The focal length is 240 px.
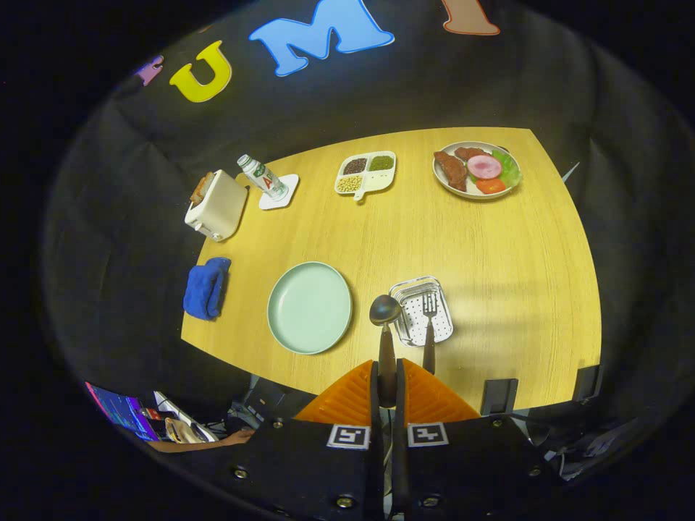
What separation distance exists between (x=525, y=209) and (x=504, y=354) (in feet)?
1.086

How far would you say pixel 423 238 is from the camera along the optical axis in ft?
1.466

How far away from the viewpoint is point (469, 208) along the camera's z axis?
0.432 metres

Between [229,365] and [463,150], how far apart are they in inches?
61.23

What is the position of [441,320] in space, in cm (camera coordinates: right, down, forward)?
(14.8, 11.0, 34.6)

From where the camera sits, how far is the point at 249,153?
0.838 meters

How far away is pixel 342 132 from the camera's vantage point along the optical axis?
0.681m

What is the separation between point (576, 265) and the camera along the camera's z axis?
0.912ft

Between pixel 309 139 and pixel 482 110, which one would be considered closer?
pixel 482 110

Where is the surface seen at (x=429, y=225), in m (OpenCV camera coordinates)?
(0.164, -0.083, 0.455)

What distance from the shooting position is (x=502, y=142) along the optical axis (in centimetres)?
47.0

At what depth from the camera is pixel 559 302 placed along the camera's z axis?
27.2 centimetres

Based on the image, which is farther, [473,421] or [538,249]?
[538,249]

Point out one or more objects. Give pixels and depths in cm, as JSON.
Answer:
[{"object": "food plate", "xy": [477, 170], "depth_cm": 43.1}, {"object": "blue cloth", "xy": [206, 288], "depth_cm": 57.3}, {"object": "bottle", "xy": [262, 176], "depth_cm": 60.1}, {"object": "holder", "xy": [423, 310], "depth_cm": 36.1}, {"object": "divided tray", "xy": [366, 174], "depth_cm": 57.3}, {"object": "toaster", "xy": [216, 205], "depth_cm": 65.2}]

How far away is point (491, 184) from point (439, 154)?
0.494 ft

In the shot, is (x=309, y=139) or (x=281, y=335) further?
(x=309, y=139)

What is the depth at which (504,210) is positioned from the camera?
1.294ft

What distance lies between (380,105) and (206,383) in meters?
1.628
